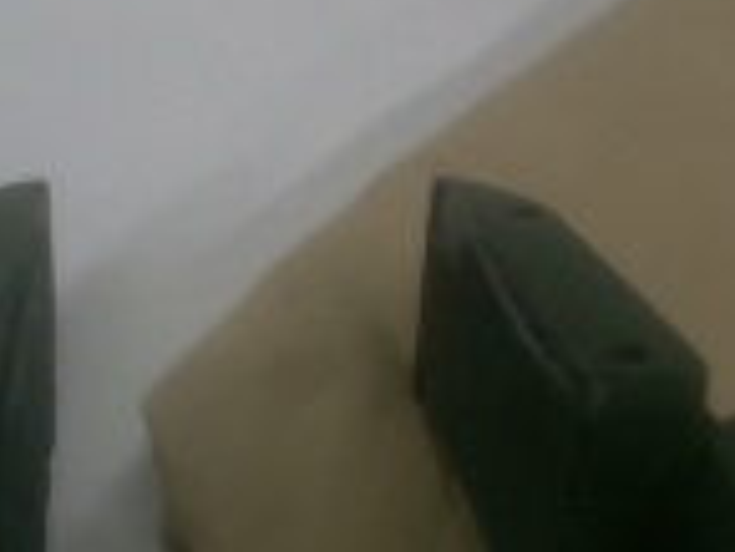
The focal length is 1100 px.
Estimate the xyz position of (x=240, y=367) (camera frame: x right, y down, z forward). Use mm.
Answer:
(-12, 8, 101)

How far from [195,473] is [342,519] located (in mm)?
13

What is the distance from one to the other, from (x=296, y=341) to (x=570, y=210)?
4.8cm

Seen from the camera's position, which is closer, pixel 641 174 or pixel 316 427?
pixel 316 427

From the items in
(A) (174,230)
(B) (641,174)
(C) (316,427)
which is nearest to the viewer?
(C) (316,427)

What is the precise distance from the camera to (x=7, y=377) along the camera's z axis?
0.242 ft

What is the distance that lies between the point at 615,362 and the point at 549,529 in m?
0.012

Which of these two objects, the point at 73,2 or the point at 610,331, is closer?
the point at 610,331

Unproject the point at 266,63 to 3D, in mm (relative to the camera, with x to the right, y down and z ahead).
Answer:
(-14, -29, 148)

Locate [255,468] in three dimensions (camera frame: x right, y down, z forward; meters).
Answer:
(-0.010, 0.017, 0.097)

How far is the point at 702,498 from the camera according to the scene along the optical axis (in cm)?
7.5

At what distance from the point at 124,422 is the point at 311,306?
23 millimetres

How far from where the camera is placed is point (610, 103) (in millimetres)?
158

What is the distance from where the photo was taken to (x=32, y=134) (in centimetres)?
12.7

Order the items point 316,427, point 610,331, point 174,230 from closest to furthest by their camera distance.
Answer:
point 610,331, point 316,427, point 174,230

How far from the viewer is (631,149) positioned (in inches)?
5.97

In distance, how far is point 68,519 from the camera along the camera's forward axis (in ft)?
0.296

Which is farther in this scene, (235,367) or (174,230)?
(174,230)

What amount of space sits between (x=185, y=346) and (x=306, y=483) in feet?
0.054

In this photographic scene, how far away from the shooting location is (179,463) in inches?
3.74

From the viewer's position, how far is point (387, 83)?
0.153m

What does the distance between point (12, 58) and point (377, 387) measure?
0.064 meters

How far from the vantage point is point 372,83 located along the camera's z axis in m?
0.152
